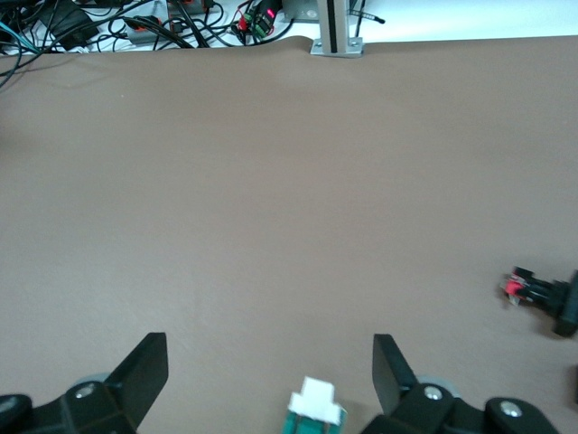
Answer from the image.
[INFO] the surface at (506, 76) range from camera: 47.1 centimetres
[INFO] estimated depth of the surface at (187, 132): 52.3 centimetres
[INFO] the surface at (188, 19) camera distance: 65.7 centimetres
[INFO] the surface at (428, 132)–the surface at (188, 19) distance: 50.4 centimetres
